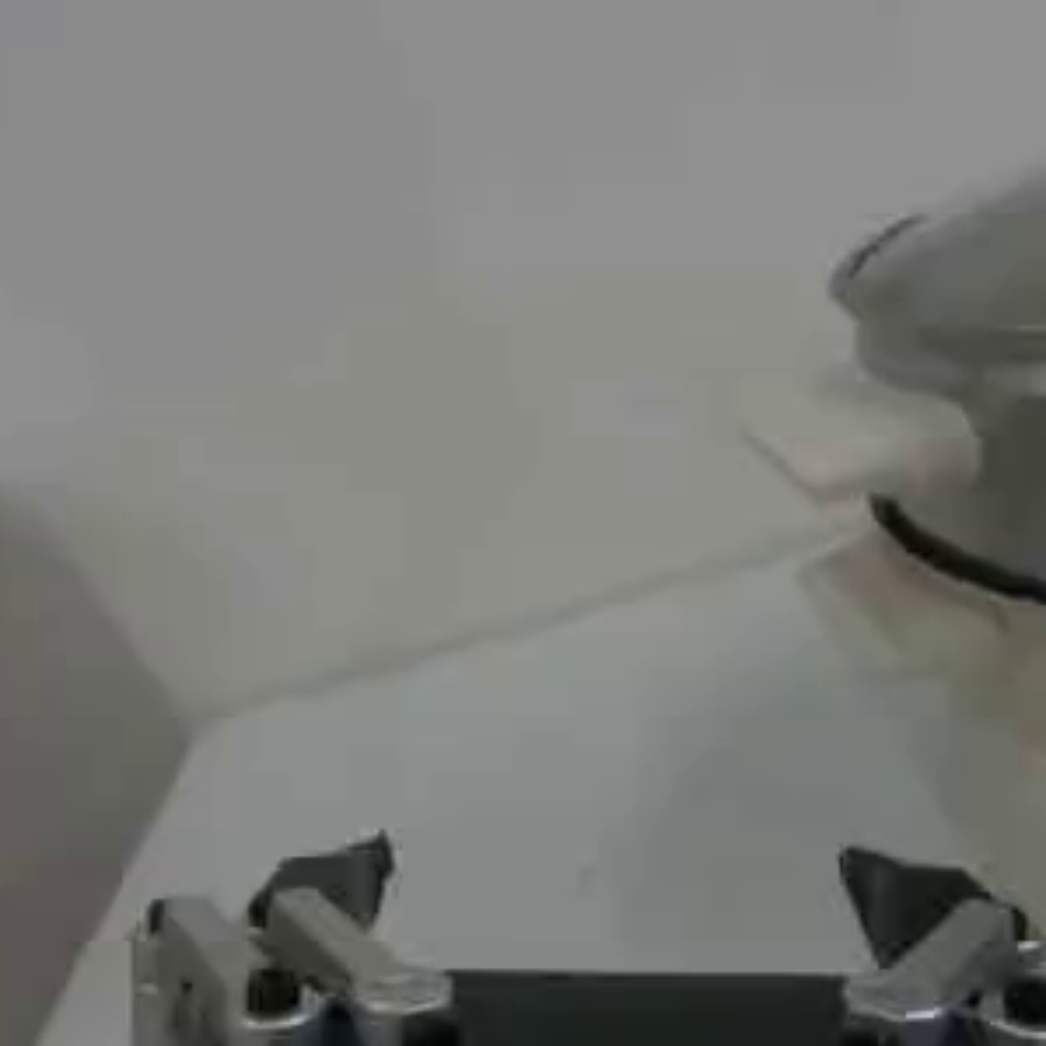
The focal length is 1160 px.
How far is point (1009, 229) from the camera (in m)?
0.436
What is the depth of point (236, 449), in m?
0.718
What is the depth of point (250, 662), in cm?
77.1
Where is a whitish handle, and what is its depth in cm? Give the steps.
Position in the image: (862, 435)
Opposite edges: (753, 443), (968, 419)
Apparent span = sqrt((968 - 753)^2 + (443 - 419)^2) = 216 px
Actual span: about 5.9 cm
Distance from the camera = focal length * actual span / apparent span = 1160 * 5.9 / 216 = 31.7 cm
